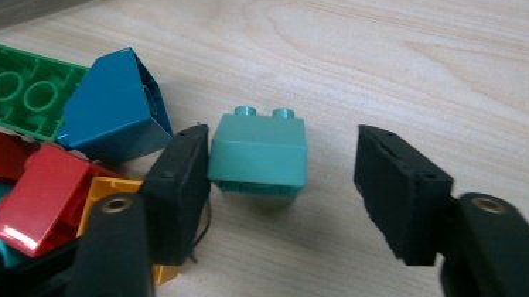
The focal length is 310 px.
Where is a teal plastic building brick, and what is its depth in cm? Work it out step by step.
Location: (258, 159)
Endpoints: (212, 147), (306, 154)
Span in pixels = sqrt((306 - 212)**2 + (154 - 147)**2) = 94 px
True span ~ 2.7 cm
Distance from the camera = focal length * true span / span in pixels = 310 * 2.7 / 94 = 8.9 cm
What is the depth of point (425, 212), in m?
0.069
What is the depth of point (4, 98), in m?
0.123
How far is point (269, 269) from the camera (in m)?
0.117
